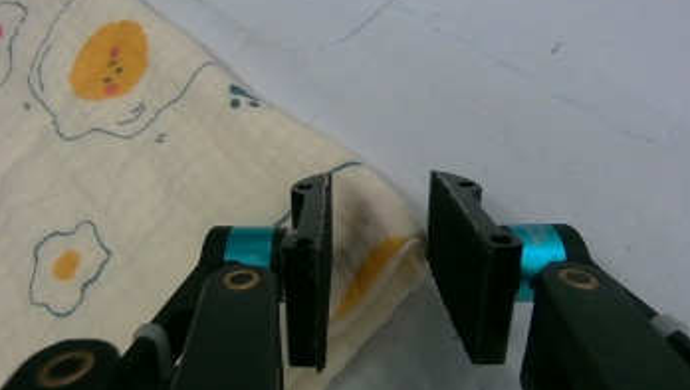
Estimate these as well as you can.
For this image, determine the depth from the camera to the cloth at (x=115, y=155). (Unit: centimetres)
I'd say 15.2 cm.
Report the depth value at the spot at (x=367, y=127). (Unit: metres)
It's 0.131 m away.
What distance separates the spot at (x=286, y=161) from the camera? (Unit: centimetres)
Roughly 12.5 cm from the viewpoint.
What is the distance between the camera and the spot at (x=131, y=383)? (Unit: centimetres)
Its depth is about 5.6 cm.
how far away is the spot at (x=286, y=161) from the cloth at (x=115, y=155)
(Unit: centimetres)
Around 7.0 cm.
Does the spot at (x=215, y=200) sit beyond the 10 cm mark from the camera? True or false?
true
